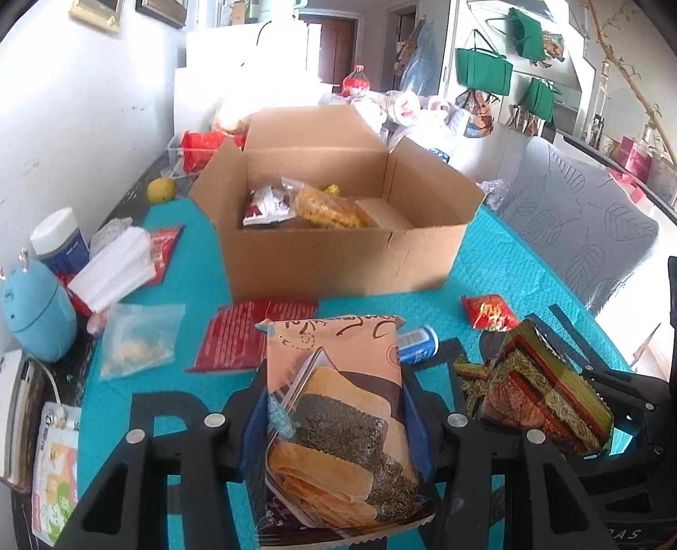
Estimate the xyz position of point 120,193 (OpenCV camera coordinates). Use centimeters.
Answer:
(-51.0, -20.5, 48.7)

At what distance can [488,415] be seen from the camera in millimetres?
102

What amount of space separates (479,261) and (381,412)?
1.086 ft

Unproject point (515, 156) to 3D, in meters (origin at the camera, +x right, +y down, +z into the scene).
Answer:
(1.396, -0.968, 1.740)

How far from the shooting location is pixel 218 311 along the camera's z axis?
25.2 cm

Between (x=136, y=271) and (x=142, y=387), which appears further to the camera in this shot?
(x=136, y=271)

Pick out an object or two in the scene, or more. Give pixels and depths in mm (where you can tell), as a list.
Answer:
- orange seaweed-cracker packet [334, 418]: 89 mm
- open cardboard box [343, 260]: 241 mm
- blue egg-shaped gadget [40, 314]
- clear zip bag [139, 346]
- red flat packet [244, 332]: 202 mm
- grey chair [574, 233]

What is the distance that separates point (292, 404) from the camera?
0.092 meters

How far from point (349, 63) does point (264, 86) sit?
3.583 metres

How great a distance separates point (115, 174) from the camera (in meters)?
0.460

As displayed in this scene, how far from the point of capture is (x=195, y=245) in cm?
33.2

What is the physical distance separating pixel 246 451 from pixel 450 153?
710 mm

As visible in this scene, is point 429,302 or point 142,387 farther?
point 429,302

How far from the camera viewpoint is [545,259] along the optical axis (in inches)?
19.97

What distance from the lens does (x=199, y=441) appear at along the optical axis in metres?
0.062

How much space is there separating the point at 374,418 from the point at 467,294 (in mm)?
255

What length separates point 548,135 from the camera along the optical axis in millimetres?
1951

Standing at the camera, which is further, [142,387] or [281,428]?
[142,387]
